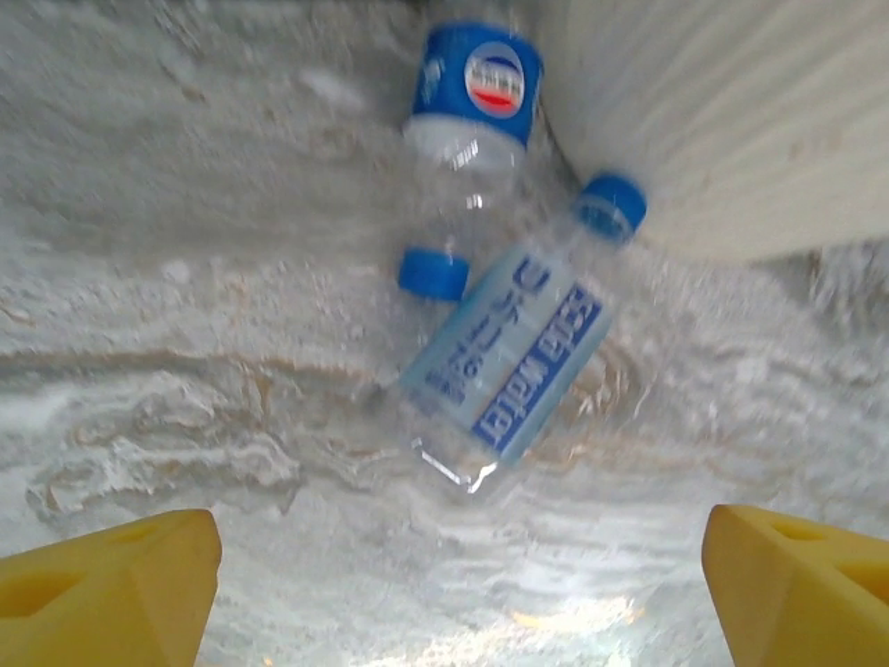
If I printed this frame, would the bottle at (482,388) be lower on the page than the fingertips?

no

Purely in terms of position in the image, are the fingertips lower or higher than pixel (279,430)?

lower

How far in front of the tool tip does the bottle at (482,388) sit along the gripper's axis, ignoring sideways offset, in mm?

112 mm

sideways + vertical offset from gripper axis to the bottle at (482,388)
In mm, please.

9 mm to the right, 38 mm down

